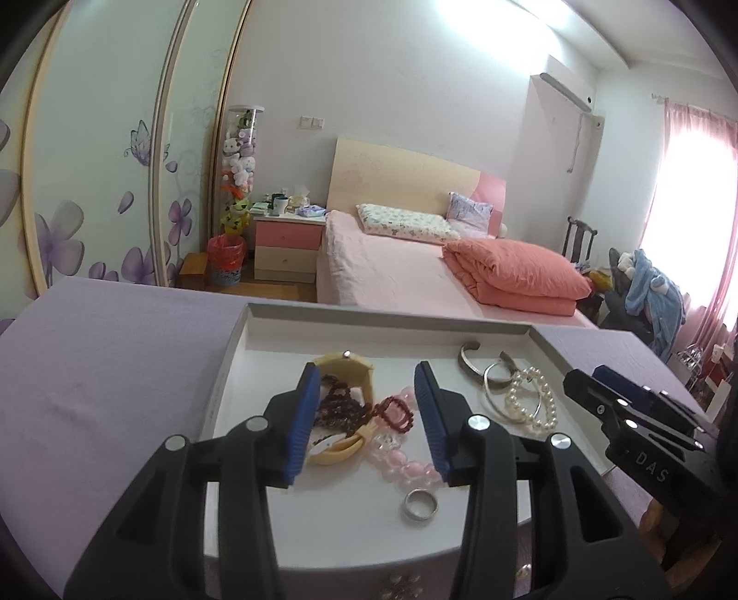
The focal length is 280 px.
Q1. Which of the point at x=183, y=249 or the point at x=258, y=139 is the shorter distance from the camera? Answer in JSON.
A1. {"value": "point at x=183, y=249"}

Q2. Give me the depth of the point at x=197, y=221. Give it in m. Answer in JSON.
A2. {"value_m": 1.61}

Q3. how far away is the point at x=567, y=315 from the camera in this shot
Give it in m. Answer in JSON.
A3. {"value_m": 1.23}

